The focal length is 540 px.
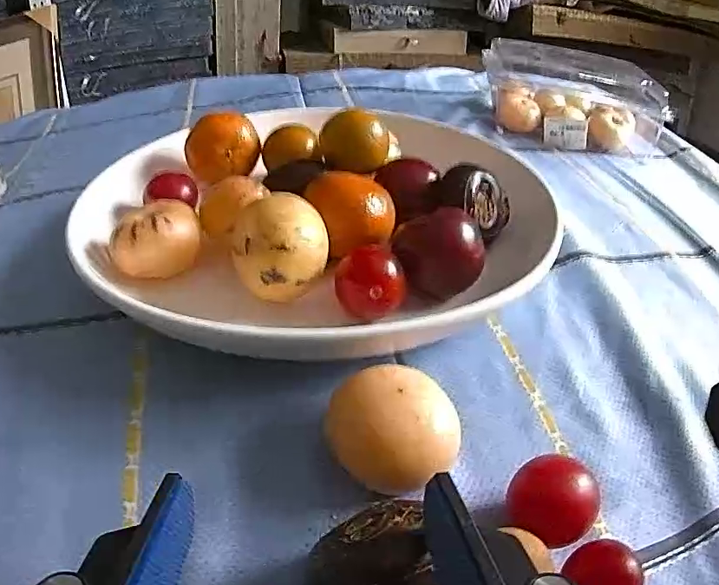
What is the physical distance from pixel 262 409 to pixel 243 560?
0.063 metres

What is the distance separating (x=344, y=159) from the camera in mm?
273

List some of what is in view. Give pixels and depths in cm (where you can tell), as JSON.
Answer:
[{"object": "pale fruit", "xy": [391, 424], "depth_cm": 15.8}, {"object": "white bowl", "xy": [168, 314], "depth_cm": 18.0}, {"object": "clear box", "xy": [577, 102]}]

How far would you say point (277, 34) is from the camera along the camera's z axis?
1235mm

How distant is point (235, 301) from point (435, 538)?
15.7 centimetres

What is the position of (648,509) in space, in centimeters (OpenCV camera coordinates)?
(10.9, 7.6, 16.5)

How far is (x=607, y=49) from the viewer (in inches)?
49.59

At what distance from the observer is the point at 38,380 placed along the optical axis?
20.1 cm

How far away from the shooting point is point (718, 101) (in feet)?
4.422

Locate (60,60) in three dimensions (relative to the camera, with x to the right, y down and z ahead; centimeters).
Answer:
(-72.6, -60.7, 109.6)

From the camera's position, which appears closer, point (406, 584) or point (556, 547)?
point (406, 584)

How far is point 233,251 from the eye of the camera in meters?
0.223

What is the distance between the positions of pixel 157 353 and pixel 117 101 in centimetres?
42.8

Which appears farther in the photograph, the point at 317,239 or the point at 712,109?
the point at 712,109

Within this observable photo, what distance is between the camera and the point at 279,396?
0.202 meters

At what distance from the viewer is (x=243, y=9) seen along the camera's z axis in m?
1.171

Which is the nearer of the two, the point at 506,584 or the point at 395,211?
the point at 506,584

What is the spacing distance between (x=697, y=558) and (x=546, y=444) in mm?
76
